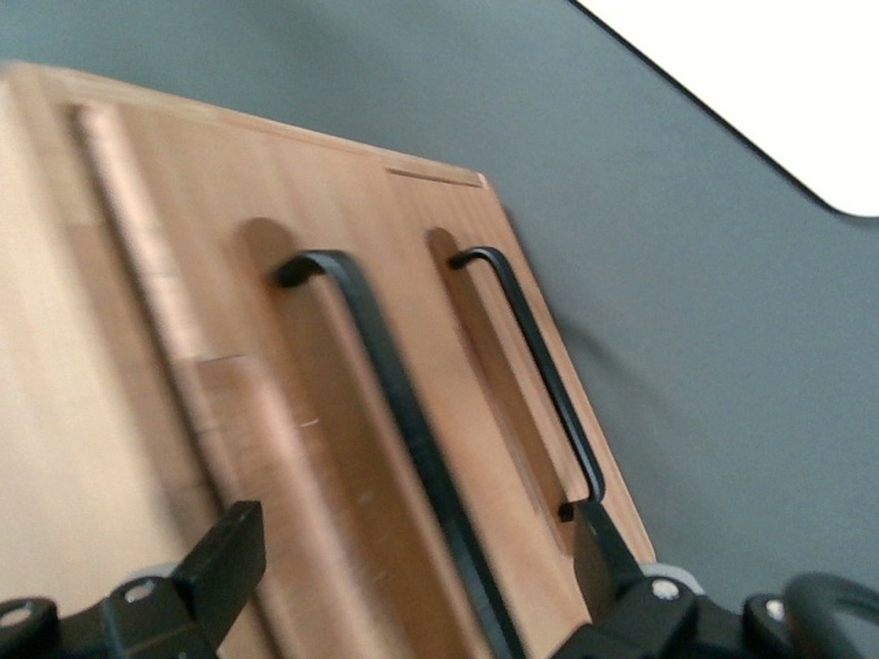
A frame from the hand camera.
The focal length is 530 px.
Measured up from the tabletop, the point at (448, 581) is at 27.3 cm.
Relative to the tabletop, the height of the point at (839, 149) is 0.0 cm.
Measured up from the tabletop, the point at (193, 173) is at 29.2 cm.
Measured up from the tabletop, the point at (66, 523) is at 35.3 cm.
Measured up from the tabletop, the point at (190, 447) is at 32.6 cm.
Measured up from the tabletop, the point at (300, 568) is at 31.4 cm.
